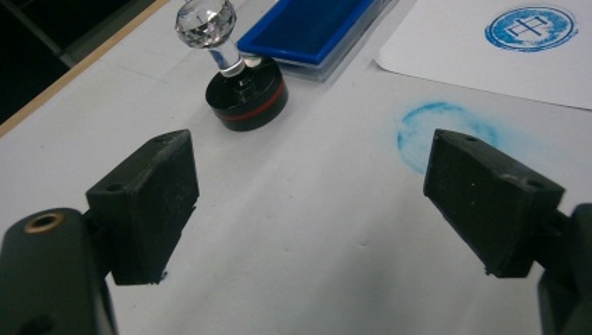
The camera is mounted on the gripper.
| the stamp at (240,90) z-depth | 19.0 centimeters |
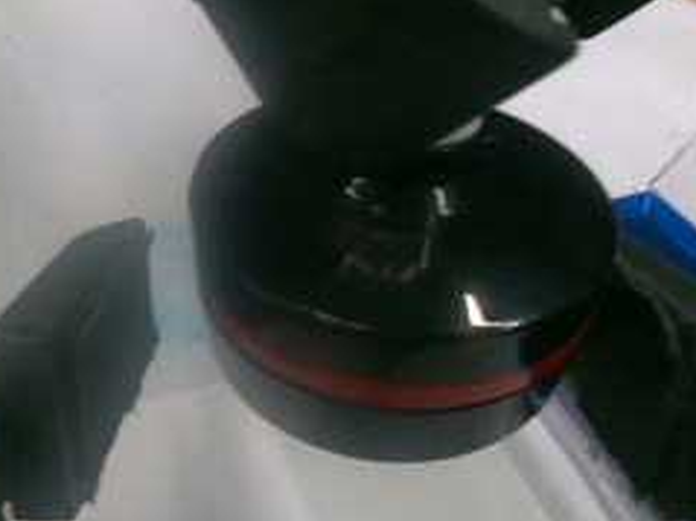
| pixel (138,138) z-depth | 23.4 centimeters |
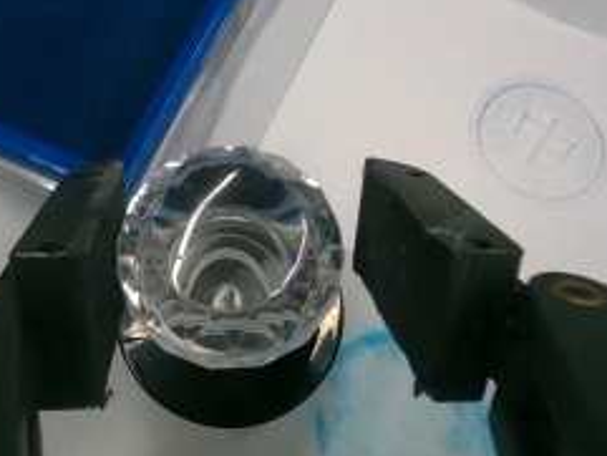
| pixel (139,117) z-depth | 14.2 centimeters |
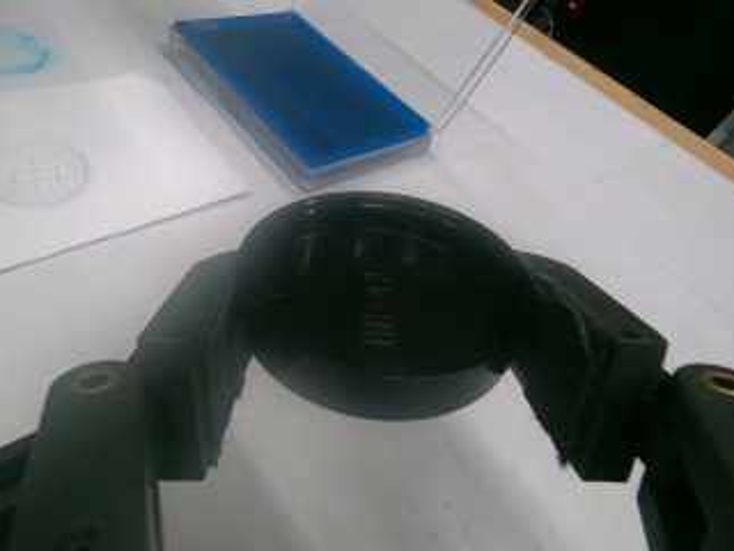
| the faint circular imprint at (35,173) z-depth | 19.5 centimeters |
